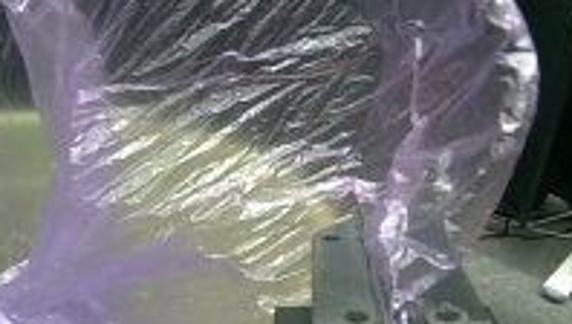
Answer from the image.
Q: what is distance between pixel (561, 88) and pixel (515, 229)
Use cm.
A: 53 cm.
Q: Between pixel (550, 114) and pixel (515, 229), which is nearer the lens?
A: Pixel (550, 114).
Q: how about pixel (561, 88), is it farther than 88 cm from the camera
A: Yes.
